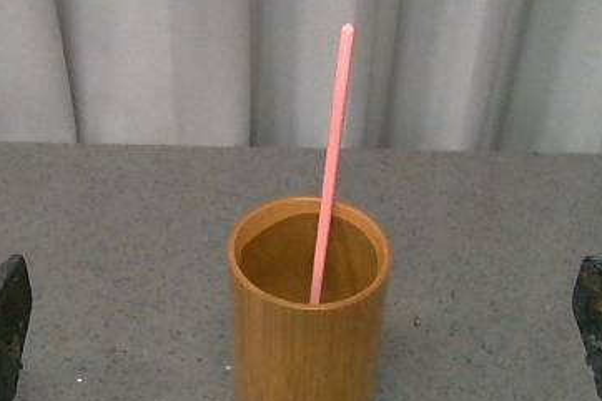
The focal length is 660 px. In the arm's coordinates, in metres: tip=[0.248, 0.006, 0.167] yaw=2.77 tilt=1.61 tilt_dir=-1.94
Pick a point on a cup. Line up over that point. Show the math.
Cup: pixel (306, 358)
Going straight down, the gripper lands: below the image
Error right in the image ≈ 0.020 m
Error up in the image ≈ 0.149 m
Image right, in the arm's axes = (cos(yaw), sin(yaw)) = (cos(2.77), sin(2.77)) = (-0.932, 0.363)
Image up, in the arm's axes = (-sin(yaw), cos(yaw)) = (-0.363, -0.932)
Move = error right * image right + error up * image up = 0.020 * (-0.932, 0.363) + 0.149 * (-0.363, -0.932) = (-0.073, -0.132) m
Target = tip + move = (0.248, 0.006) + (-0.073, -0.132) = (0.175, -0.126) m
Distance to move = sqrt((-0.073)^2 + (-0.132)^2) = 0.151 m
Lined up already (within 0.02 m)? 0.151 >= 0.02, so no
